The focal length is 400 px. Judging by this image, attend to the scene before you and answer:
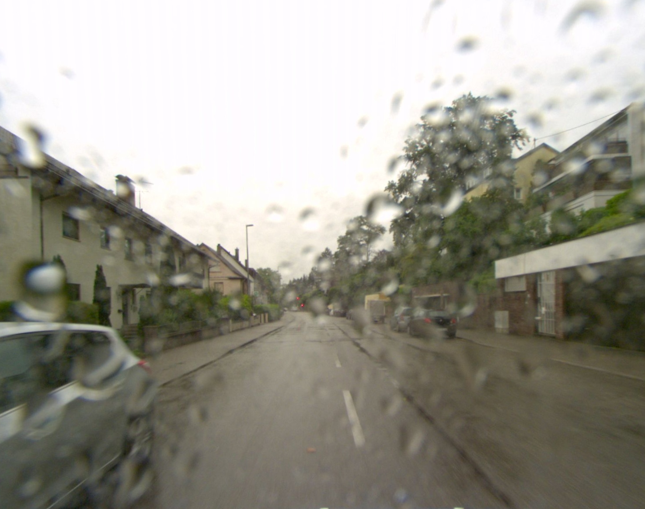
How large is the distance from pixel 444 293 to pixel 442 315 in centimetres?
1050

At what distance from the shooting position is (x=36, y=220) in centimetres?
1445

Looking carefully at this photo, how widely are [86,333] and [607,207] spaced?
1078 inches

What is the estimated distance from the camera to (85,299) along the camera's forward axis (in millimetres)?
17245

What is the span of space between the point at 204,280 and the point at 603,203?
30.0 metres

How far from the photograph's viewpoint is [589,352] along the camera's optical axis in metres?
12.2

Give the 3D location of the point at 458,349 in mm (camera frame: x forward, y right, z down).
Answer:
(14462, 5084, 3569)

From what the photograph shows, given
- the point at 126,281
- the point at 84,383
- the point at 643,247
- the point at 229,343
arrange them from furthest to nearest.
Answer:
the point at 126,281, the point at 229,343, the point at 643,247, the point at 84,383

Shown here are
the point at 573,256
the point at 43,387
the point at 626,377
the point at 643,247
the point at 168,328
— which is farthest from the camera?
the point at 168,328

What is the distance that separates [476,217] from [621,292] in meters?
29.2

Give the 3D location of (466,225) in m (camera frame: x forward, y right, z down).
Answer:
(39.78, 14.15, -2.62)

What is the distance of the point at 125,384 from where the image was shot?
364 centimetres

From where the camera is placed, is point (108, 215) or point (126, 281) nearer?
point (108, 215)

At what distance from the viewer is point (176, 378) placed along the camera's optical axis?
32.6 ft

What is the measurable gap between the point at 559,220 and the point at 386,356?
1397 centimetres

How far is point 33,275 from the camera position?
14.0m

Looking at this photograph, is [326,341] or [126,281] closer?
[326,341]

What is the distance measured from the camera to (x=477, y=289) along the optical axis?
81.6 ft

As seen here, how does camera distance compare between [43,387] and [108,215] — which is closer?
[43,387]

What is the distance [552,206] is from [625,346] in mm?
24353

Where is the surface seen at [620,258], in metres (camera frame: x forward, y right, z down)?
(11.95, 8.91, 0.18)

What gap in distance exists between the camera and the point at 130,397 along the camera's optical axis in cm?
365

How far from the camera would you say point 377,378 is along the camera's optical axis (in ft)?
27.9
